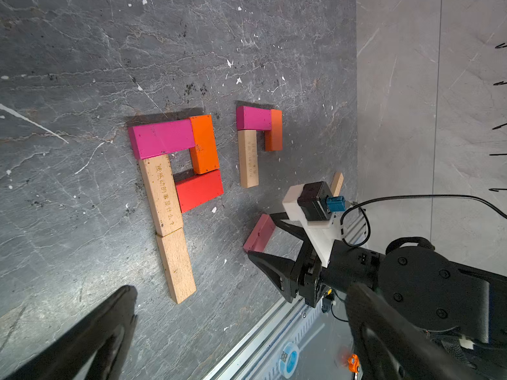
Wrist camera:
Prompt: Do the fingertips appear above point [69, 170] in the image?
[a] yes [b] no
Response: b

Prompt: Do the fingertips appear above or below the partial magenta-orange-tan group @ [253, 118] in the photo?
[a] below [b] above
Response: a

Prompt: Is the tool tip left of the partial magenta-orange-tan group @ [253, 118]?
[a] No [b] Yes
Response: b

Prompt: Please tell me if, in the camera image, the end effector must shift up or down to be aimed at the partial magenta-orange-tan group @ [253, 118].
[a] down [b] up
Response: b

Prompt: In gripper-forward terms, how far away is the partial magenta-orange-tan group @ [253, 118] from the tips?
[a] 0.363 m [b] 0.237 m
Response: b

